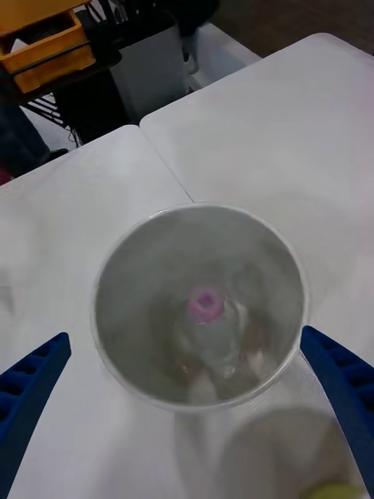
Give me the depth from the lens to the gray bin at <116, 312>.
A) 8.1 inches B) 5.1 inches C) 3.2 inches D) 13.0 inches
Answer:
D
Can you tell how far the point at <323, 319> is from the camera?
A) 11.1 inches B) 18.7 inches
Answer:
B
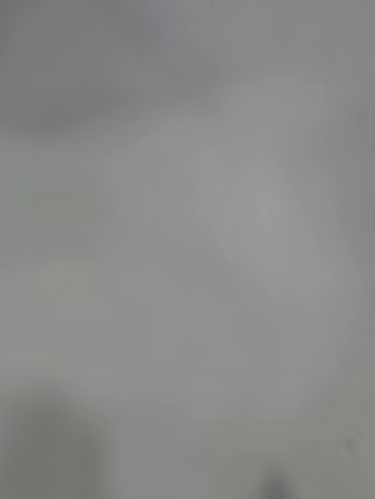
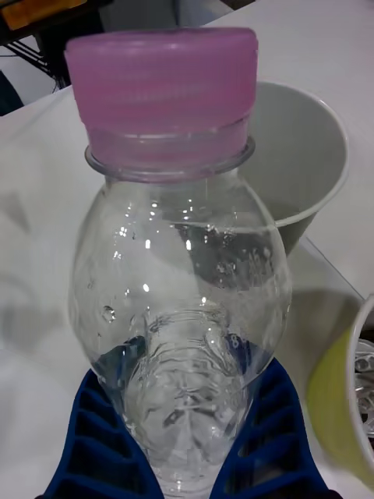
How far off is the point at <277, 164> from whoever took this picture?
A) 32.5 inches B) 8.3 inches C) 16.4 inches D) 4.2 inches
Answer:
C
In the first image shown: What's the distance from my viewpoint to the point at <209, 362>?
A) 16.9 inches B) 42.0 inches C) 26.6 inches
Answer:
A
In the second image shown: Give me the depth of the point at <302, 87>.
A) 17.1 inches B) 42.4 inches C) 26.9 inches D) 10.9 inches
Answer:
A
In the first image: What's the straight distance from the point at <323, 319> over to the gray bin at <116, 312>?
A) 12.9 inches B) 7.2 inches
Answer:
A
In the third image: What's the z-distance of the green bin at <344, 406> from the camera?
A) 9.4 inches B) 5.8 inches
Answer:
A
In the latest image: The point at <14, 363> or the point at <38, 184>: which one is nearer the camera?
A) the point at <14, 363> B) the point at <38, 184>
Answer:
A
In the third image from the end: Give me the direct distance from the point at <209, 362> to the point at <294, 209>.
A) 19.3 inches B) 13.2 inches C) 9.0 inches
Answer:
B
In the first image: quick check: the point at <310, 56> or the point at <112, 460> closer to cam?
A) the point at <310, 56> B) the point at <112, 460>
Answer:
B
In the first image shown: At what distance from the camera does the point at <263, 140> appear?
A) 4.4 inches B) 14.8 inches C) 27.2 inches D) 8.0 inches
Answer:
C
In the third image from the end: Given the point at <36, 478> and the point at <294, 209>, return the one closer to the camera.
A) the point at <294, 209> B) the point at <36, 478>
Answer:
B
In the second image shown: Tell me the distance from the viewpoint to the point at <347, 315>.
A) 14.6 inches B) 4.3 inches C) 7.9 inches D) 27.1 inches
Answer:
A
